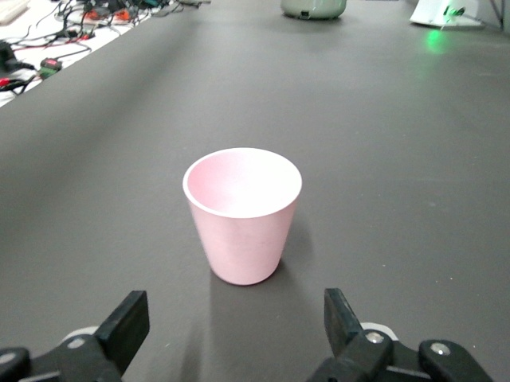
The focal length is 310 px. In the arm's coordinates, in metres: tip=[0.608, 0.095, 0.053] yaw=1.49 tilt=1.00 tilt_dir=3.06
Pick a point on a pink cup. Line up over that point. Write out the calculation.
Pink cup: at (241, 191)
Where the gripper would land: (241, 352)
Offset right in the picture ≈ -0.001 m
Offset up in the picture ≈ 0.099 m
Picture right, in the arm's axes = (cos(yaw), sin(yaw)) = (cos(1.49), sin(1.49)) = (0.081, 0.997)
Picture up, in the arm's axes = (-sin(yaw), cos(yaw)) = (-0.997, 0.081)
Move = offset right × picture right + offset up × picture up = -0.001 × (0.081, 0.997) + 0.099 × (-0.997, 0.081) = (-0.099, 0.007) m
Target = tip + move = (0.608, 0.095) + (-0.099, 0.007) = (0.509, 0.102) m
Length of the move = √((-0.099)² + 0.007²) = 0.099 m
Lined up to begin with (within 0.02 m)? 0.099 ≥ 0.02, so no
